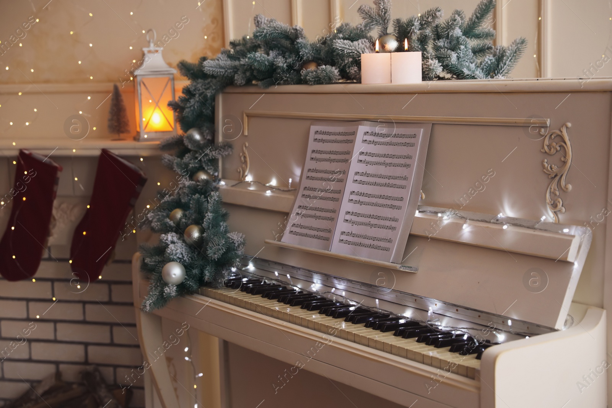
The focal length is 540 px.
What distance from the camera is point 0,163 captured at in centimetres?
259

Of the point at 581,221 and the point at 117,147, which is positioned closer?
the point at 581,221

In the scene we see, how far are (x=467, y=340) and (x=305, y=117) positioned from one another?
0.89 meters

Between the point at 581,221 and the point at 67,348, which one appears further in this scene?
the point at 67,348

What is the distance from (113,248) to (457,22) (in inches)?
70.4

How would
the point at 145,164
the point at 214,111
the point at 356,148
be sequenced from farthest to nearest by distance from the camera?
1. the point at 145,164
2. the point at 214,111
3. the point at 356,148

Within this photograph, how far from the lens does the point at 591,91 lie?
1.18 m

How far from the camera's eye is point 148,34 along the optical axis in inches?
100

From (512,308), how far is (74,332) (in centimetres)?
235

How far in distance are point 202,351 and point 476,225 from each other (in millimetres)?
1491

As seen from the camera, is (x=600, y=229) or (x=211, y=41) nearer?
(x=600, y=229)

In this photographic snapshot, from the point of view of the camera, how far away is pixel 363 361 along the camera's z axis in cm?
129

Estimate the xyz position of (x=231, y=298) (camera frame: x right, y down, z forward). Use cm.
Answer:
(-23, 29, 165)

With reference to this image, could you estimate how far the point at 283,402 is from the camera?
6.95 feet

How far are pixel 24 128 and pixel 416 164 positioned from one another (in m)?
2.26

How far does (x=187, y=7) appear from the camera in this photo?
2672 mm

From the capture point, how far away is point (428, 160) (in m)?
1.47

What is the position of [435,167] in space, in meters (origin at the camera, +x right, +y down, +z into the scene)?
(0.35, -0.10, 1.46)

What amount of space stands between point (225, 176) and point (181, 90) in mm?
859

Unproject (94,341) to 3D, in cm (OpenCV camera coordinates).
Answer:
(-110, 72, 281)

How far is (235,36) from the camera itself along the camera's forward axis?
2629mm

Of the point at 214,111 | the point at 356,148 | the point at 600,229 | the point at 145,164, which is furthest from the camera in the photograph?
the point at 145,164

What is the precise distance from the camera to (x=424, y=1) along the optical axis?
2.32m
